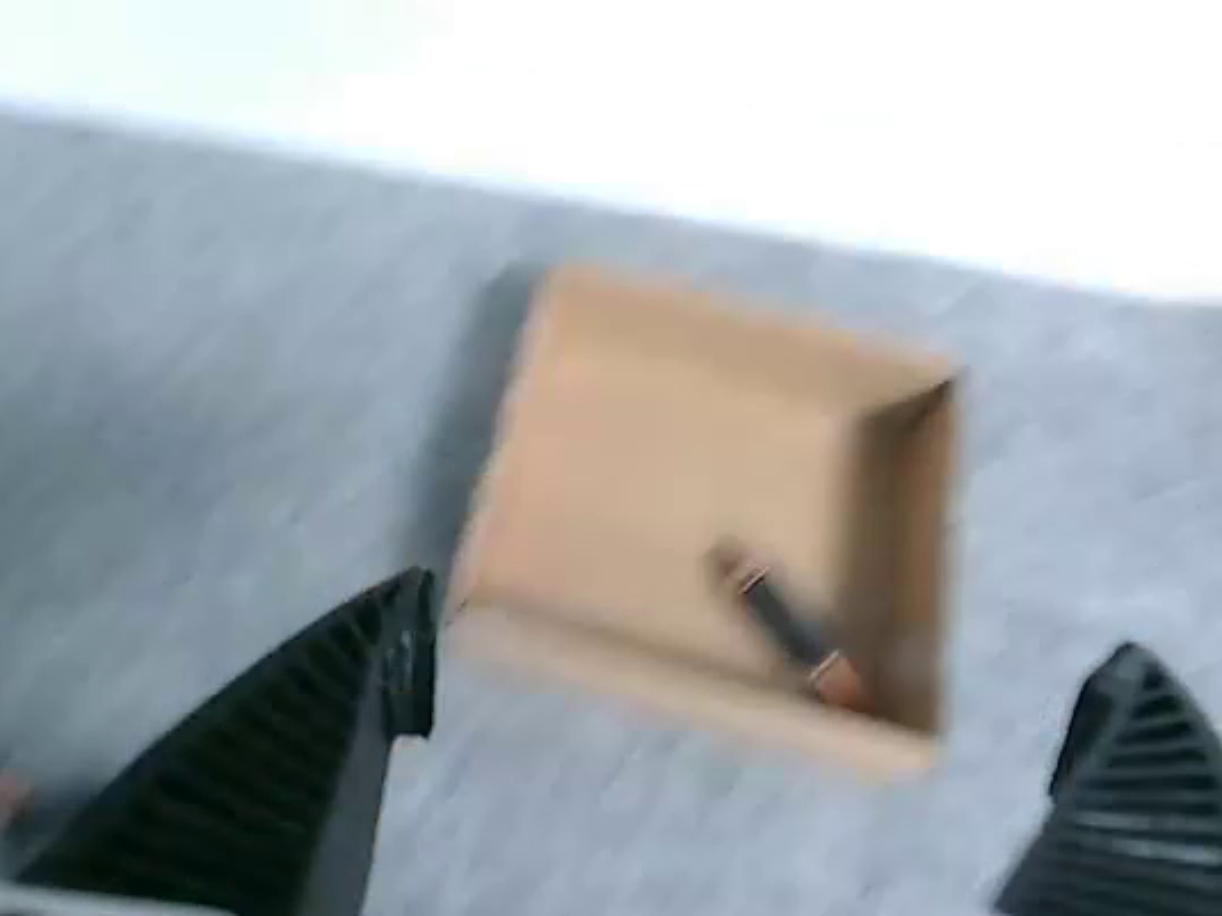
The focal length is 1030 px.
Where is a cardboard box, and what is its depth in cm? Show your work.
Pixel: (677, 419)
Endpoints: (679, 713), (793, 320)
Size in pixels = sqrt((793 - 679)**2 + (713 - 320)**2) = 409 px
Real size ~ 15.1 cm
Depth = focal length * real size / size in pixels = 1030 * 15.1 / 409 = 38.0 cm
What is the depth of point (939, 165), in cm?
43.7
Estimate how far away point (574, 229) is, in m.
0.462
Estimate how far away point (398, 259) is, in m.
0.448
